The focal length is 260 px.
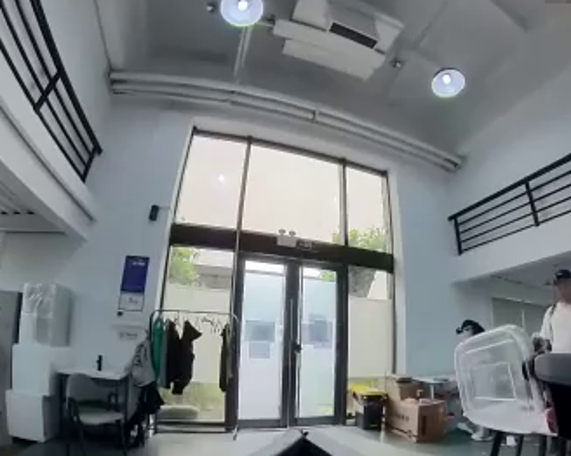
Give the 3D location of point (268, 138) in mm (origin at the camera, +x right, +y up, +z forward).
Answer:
(-277, 1516, 4528)

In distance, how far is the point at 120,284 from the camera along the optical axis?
2.796 m

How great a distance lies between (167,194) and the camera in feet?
11.222

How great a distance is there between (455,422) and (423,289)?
209.8cm

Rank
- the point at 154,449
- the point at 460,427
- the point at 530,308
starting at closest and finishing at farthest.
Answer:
the point at 154,449, the point at 460,427, the point at 530,308

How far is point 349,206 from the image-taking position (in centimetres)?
448.7

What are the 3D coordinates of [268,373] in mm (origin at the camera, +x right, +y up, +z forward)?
(-235, -1885, 3066)

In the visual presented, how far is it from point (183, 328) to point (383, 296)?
3.057 m

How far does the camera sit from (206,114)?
4.132 metres

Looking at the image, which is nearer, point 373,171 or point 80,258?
point 80,258

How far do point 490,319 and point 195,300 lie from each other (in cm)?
529.4

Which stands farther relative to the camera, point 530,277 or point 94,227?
point 530,277

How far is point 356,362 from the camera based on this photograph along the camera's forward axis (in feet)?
11.174

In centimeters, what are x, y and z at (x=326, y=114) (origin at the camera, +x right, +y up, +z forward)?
(63.6, 185.9, 427.2)

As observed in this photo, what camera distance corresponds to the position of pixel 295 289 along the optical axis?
362.7cm

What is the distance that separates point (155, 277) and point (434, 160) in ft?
16.743

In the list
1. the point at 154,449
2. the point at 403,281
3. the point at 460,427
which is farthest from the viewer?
the point at 403,281

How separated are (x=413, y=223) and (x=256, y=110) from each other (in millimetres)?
3171

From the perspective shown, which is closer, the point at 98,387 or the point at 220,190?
the point at 98,387

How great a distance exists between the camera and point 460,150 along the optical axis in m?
4.773

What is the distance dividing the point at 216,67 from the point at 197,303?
3.856 metres

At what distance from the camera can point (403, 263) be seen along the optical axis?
3966 millimetres

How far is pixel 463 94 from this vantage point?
13.970ft
